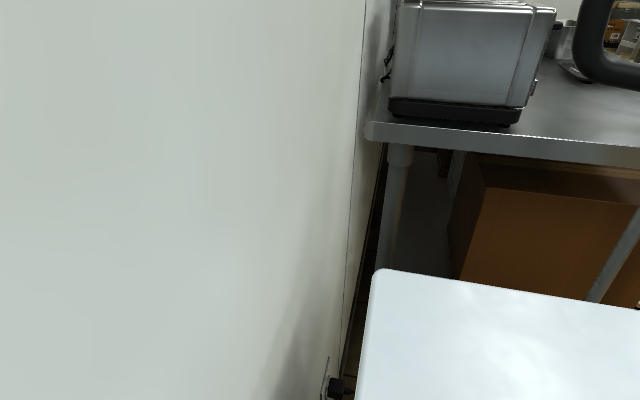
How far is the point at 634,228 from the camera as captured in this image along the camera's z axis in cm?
44.4

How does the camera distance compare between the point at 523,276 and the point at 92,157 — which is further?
the point at 523,276

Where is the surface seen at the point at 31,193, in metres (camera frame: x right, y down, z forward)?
(-0.052, -0.001, 0.065)

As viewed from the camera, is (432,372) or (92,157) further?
(432,372)

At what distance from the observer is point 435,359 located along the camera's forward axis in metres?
0.25

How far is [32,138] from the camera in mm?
64

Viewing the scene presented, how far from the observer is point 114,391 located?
0.10 metres

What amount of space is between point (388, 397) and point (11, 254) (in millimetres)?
222

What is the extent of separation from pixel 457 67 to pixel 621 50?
7023 mm

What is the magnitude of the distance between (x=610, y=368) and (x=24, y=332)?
0.32 metres

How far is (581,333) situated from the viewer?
27.0cm

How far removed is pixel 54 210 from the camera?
0.07 meters

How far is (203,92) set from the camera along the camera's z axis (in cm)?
11.8

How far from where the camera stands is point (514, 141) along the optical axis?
60.3 centimetres

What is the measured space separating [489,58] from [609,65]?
0.22m

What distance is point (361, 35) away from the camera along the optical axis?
502 millimetres

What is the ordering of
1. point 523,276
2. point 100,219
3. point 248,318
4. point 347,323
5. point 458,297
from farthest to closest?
point 347,323 → point 523,276 → point 458,297 → point 248,318 → point 100,219

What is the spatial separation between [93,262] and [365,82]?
2.047ft

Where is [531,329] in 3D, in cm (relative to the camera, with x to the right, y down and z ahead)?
(15.9, 9.7, 27.2)

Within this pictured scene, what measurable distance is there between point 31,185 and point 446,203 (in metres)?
1.51

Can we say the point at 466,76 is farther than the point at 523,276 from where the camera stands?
No

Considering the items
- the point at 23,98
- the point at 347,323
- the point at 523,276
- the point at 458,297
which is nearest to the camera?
the point at 23,98

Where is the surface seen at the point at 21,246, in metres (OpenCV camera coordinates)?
(-0.053, 0.008, 0.065)
